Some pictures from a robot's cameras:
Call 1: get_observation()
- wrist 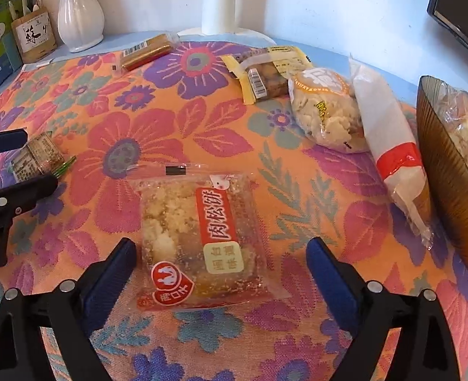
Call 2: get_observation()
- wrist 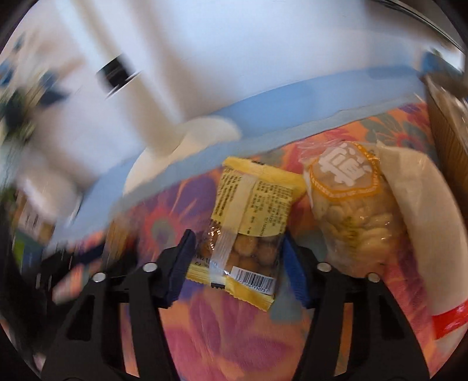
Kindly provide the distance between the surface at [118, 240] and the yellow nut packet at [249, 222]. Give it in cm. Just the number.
12.7
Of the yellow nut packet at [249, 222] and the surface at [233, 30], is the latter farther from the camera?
Yes
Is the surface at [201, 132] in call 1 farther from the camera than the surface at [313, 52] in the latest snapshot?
No
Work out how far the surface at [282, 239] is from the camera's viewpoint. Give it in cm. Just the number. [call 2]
10.6
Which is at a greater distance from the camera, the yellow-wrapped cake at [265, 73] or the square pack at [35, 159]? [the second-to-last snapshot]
yellow-wrapped cake
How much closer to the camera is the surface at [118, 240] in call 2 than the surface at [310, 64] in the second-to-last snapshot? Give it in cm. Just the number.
5.5
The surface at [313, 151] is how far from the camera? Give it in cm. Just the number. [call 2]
14.7
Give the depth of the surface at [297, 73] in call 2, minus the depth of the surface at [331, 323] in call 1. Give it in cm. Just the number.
14.0
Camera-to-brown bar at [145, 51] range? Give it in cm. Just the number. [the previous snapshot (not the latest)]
20.7
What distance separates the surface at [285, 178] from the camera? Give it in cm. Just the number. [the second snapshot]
12.1
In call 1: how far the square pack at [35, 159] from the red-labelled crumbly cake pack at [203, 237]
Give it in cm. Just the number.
14.3
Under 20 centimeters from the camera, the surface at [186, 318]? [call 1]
Yes
